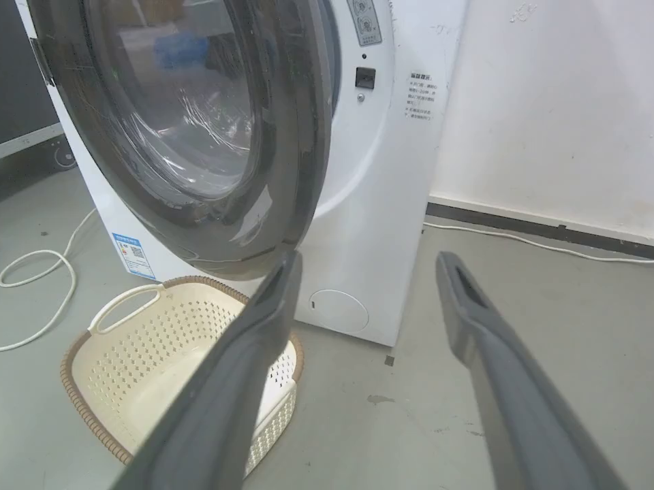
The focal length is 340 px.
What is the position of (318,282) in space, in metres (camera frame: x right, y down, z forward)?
(-0.014, 0.066, 0.583)

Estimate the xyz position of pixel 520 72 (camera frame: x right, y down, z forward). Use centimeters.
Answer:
(45.6, -40.9, 73.1)

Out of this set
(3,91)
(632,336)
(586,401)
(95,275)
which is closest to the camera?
(586,401)

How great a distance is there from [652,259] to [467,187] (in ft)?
1.861

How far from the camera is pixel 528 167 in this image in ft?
2.763

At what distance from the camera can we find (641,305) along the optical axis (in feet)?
2.359

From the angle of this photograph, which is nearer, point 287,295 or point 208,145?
point 287,295

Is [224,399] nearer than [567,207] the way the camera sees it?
Yes

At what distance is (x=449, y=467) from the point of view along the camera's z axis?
48.6 cm

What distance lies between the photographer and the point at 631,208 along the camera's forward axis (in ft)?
2.631

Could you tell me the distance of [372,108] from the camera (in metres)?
0.397

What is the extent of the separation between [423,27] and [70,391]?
58.2 cm

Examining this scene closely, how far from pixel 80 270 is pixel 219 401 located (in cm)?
96.1

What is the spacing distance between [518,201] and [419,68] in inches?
28.47

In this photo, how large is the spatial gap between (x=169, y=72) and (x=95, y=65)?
3.87 inches

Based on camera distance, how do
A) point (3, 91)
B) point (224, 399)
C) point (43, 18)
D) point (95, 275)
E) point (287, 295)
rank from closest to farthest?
point (224, 399)
point (287, 295)
point (43, 18)
point (95, 275)
point (3, 91)

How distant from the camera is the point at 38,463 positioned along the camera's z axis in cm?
50.6

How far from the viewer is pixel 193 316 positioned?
2.063 feet

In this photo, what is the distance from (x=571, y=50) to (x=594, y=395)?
28.62 inches

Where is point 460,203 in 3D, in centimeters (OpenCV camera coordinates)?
(40.2, -12.6, 96.5)

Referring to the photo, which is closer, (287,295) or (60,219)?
(287,295)

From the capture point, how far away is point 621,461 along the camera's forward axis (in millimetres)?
466

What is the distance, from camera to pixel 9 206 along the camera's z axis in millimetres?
1083
